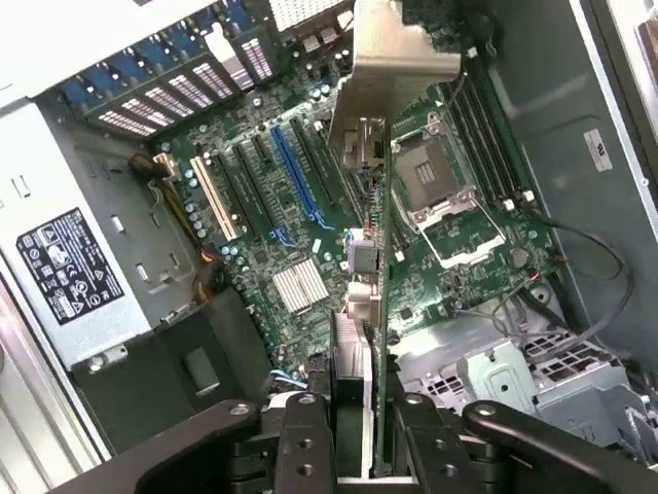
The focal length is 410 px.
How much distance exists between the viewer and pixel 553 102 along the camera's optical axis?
312 mm

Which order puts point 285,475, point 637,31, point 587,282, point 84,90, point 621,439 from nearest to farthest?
point 285,475
point 637,31
point 84,90
point 621,439
point 587,282

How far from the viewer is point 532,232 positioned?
0.399 m

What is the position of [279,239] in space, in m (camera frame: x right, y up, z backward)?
(-0.048, 0.012, -0.400)

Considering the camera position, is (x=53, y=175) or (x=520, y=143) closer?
(x=53, y=175)

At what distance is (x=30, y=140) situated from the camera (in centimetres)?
25.4

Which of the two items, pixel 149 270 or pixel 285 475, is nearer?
pixel 285 475

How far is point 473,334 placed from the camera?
0.423 m

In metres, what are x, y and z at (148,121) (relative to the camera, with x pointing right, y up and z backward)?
(-0.158, 0.114, -0.354)

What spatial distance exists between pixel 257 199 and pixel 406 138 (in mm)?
155

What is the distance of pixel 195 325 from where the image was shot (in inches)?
11.40

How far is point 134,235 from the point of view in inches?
11.85

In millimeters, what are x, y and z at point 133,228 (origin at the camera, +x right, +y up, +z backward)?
(-146, 17, -303)

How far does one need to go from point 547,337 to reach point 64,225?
17.39 inches

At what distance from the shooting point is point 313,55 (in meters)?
0.378

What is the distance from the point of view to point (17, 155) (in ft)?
0.836

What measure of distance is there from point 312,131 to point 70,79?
0.660 feet

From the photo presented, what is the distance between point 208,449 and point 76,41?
261mm

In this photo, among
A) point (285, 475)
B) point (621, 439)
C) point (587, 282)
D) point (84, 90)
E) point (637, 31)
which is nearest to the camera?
point (285, 475)

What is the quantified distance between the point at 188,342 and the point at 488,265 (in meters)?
0.291

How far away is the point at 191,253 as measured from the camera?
0.390 m

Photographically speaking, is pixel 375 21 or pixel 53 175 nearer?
pixel 375 21

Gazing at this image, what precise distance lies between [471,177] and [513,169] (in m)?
0.041
